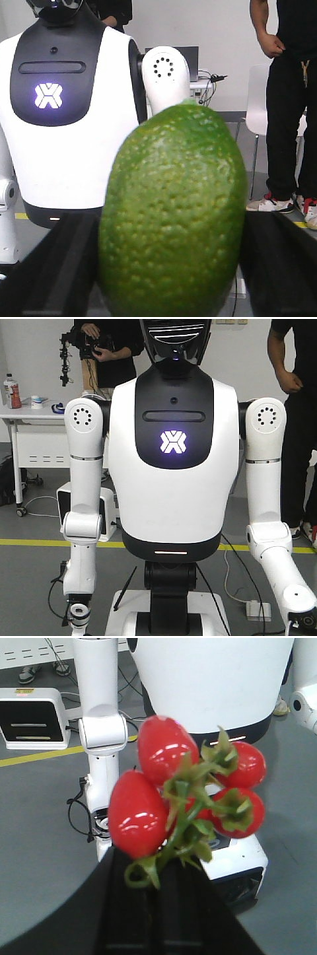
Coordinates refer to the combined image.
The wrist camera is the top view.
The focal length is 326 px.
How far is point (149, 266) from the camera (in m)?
0.096
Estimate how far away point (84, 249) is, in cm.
9.7
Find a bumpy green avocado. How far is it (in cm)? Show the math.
Location: (173, 218)
Endpoints: (105, 202), (243, 221)
Span in the image = sqrt((243 - 105)**2 + (221 - 202)**2) = 139 px
Physical span ~ 4.5 cm
Distance from the camera = focal length * physical span / span in the image = 326 * 4.5 / 139 = 10.6 cm
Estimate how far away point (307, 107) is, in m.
1.829
